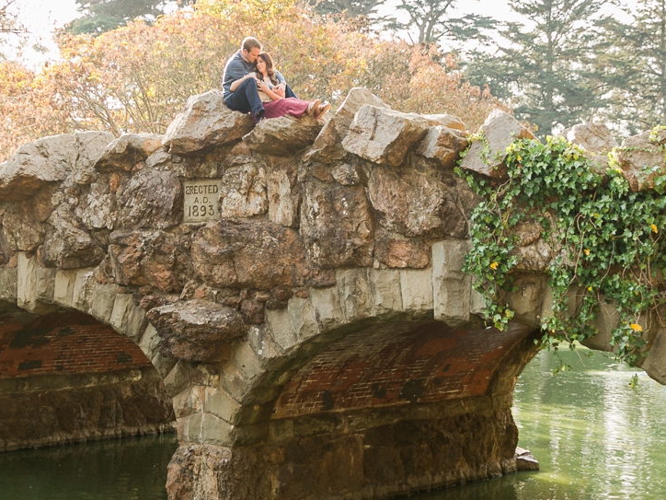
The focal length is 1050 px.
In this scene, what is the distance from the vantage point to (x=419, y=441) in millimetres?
10928

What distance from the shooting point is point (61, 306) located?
10034mm

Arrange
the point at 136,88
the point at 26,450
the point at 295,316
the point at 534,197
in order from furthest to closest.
1. the point at 136,88
2. the point at 26,450
3. the point at 295,316
4. the point at 534,197

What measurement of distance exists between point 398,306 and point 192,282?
2.08 m

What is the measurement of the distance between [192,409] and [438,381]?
278 centimetres

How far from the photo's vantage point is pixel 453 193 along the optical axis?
737 centimetres

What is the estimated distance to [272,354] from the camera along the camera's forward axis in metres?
8.48

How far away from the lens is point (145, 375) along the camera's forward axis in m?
14.8

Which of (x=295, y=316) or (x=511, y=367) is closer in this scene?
(x=295, y=316)

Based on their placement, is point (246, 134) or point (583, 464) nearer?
point (246, 134)

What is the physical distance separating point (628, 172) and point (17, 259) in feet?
20.5

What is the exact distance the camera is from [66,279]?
9.78m

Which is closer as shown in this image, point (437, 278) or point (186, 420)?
point (437, 278)

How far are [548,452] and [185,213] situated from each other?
6.24 metres

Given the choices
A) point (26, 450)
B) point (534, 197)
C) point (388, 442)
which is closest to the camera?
point (534, 197)

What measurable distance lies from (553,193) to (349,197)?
170 centimetres

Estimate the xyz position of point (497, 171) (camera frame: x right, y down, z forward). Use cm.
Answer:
(111, -53, 704)

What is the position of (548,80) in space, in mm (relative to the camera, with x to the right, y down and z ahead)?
(6173, -4845, 29686)

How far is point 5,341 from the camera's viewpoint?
40.6ft

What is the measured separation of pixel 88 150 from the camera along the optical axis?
9.57 metres

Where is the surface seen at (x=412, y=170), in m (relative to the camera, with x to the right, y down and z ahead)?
(0.58, -0.58, 7.57)

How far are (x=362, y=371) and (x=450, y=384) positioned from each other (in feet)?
5.04

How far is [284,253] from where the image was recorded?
8.31m
